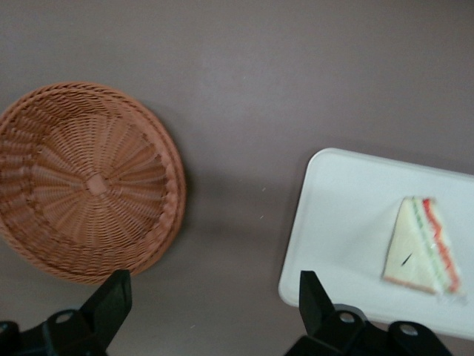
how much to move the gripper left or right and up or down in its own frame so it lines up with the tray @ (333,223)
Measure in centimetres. 16.6 cm to the right; 6.4 cm down
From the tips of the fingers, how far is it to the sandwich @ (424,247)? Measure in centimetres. around 36.3 cm
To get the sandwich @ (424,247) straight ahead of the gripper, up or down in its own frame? down
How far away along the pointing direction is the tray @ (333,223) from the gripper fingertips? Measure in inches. around 11.4 in
